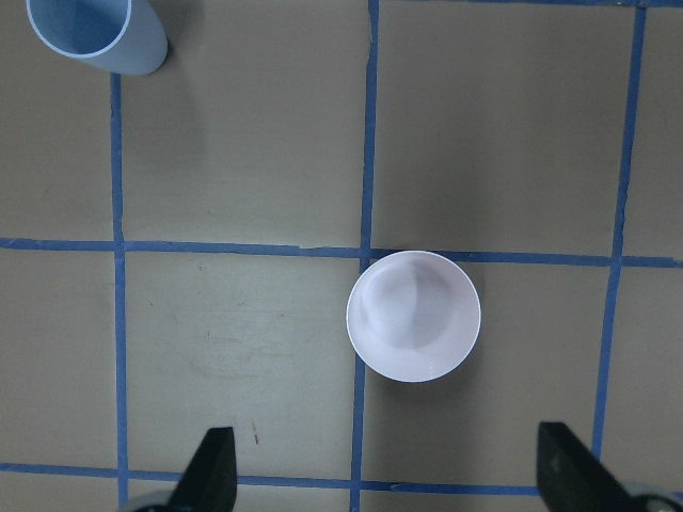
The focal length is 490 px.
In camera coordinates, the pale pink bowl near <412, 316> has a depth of 0.48 m.
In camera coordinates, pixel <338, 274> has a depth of 0.48 m.
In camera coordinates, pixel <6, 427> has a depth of 0.51 m.
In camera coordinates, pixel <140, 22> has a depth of 0.38 m.
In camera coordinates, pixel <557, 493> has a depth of 0.13 m.
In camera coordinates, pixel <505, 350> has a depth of 0.49 m.
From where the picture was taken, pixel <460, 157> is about 0.47 m away.
